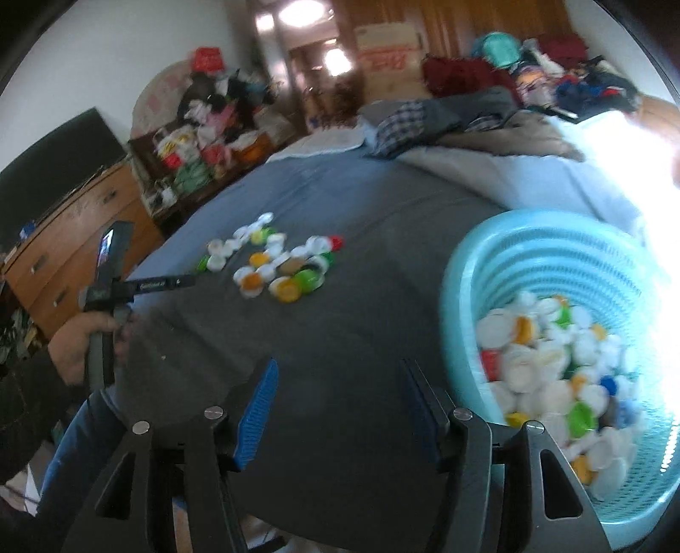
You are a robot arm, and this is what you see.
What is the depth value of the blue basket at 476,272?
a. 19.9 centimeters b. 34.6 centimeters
a
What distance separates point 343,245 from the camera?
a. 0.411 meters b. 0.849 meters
a
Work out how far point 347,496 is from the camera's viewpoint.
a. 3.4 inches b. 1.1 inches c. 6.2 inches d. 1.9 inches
c
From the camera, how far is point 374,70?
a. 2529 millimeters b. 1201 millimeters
b
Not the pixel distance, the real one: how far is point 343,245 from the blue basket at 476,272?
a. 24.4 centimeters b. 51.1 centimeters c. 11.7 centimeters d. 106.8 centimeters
a
